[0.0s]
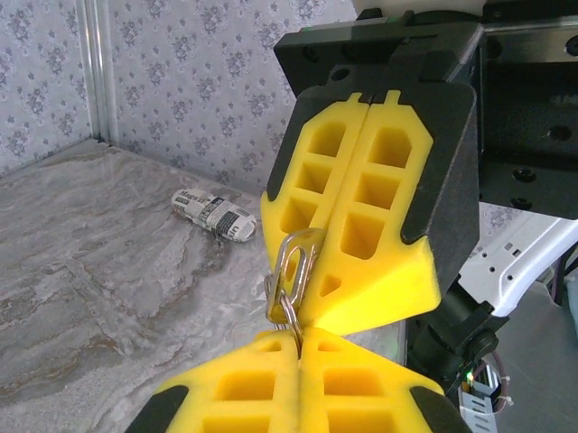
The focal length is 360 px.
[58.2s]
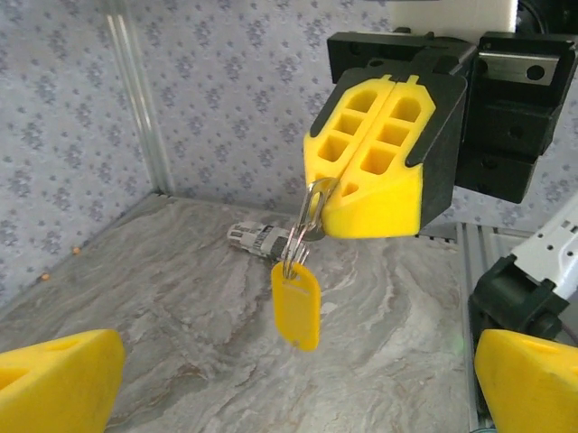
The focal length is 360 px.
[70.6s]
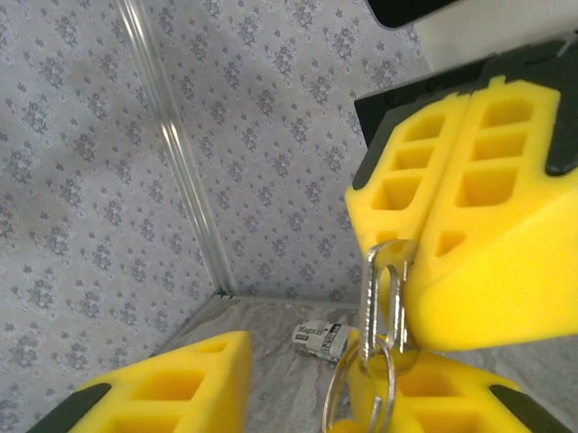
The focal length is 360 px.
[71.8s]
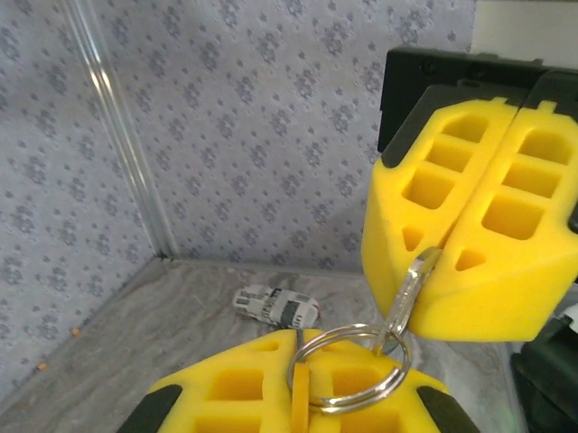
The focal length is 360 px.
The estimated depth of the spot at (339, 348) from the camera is 7.8 cm.
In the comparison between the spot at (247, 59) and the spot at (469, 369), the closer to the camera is the spot at (469, 369).
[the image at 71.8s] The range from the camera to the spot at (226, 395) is 7.1 cm.
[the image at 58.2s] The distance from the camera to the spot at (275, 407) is 43.6 cm.
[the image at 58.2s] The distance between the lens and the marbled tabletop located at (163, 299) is 59.3 cm.
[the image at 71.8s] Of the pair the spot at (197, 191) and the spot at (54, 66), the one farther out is the spot at (197, 191).
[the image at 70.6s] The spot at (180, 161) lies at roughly 81.4 cm from the camera.
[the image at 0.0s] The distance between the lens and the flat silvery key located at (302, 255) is 9.0 cm.
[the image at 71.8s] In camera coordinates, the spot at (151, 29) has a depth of 64.7 cm.
